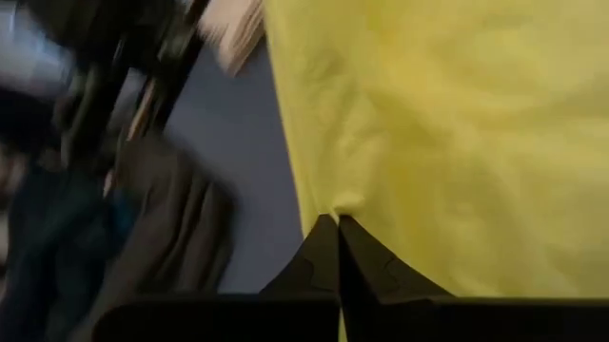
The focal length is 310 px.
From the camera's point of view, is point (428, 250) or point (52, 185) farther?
point (52, 185)

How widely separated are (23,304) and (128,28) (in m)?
0.34

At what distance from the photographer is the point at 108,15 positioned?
0.39 meters

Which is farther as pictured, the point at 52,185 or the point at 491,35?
the point at 52,185

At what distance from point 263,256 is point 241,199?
0.06 m

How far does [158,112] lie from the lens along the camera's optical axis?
45.7 cm

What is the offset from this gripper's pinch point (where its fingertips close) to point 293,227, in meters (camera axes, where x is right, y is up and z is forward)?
(-0.019, -0.021, 0.109)

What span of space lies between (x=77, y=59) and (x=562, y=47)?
0.46 meters

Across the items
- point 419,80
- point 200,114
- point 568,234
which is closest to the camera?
point 568,234

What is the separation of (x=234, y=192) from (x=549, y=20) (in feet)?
0.80

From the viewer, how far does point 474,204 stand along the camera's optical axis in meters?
0.14

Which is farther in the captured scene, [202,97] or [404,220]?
[202,97]

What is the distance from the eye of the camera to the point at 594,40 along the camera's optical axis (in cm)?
12.3

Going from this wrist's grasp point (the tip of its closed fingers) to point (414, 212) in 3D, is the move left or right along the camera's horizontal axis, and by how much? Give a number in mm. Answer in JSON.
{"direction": "right", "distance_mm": 43}

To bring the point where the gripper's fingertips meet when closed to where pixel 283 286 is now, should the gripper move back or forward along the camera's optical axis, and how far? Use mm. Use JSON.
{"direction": "back", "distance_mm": 51}

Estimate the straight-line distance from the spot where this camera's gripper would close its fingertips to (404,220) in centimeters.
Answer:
5.6

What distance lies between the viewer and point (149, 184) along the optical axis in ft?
1.06

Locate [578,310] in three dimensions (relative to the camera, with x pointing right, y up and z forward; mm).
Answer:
(30, -15, 34)

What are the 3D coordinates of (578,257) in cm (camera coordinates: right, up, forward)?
(9.8, -3.1, 11.0)

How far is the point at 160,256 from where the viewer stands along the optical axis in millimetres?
258

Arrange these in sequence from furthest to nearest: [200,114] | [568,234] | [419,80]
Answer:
[200,114]
[419,80]
[568,234]

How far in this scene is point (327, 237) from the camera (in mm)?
84

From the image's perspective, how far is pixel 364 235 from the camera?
0.09 m

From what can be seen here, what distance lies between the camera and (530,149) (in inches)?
5.03

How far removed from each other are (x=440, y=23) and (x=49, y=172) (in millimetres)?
400

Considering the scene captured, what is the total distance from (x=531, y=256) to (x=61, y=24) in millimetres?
487

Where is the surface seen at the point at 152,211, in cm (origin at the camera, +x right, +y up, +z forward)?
(-14.4, -3.7, 29.0)
